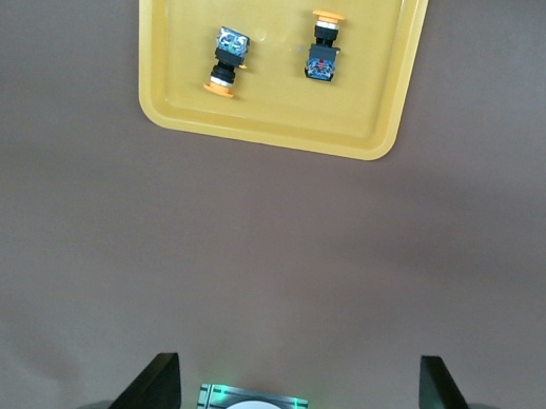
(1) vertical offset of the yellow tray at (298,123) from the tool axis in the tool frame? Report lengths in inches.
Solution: 5.5 inches up.
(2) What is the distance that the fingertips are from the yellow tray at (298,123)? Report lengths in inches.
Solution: 17.4 inches.
